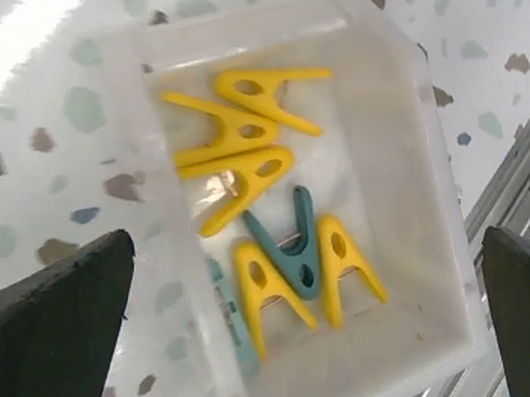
Input: What lateral offset do the fingertips have to make up to be aligned with the yellow clip at <250, 89> (centimeters)? Round it. Leave out the unit. Count right as positive.
Output: -4
Input: Could you estimate how far the teal clip at <297, 259> is from the fingertips of the gripper (centimeters)? Round it. Leave out the unit.
Output: 15
Input: Could you estimate how far the yellow clip at <250, 89> is from the camera (centimeters)? Round it. Leave out the unit.
Output: 28
